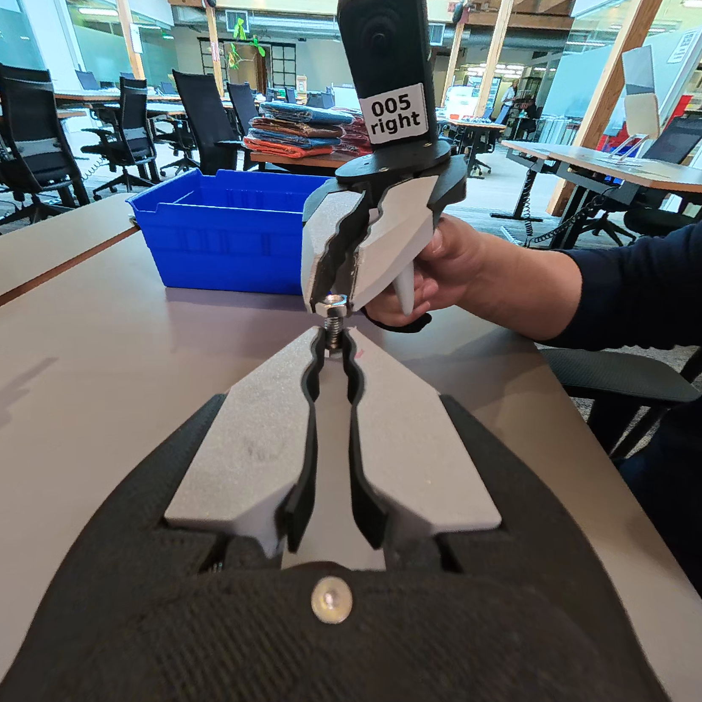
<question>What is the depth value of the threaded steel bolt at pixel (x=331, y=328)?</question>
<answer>It's 13.8 cm away.</answer>
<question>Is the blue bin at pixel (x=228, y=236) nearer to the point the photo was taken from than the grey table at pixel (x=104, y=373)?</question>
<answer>no</answer>
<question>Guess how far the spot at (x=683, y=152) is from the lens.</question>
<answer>It's roughly 269.0 cm from the lens.</answer>
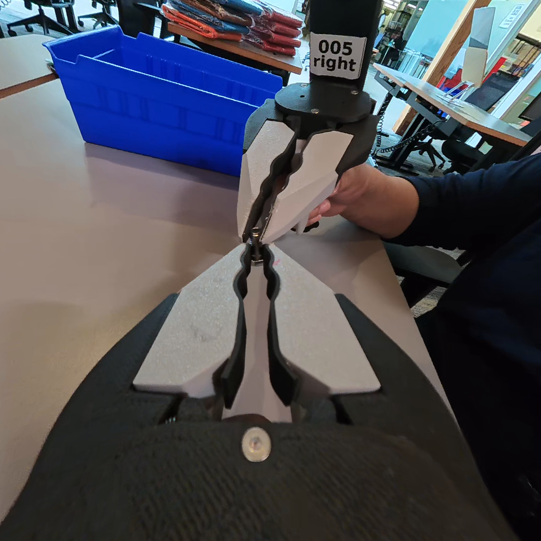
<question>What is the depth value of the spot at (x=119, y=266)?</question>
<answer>It's 22.2 cm away.</answer>
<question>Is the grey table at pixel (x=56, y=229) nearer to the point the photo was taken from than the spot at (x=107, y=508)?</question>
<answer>no</answer>
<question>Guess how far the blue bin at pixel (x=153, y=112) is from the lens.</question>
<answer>It's roughly 30.5 cm from the lens.</answer>
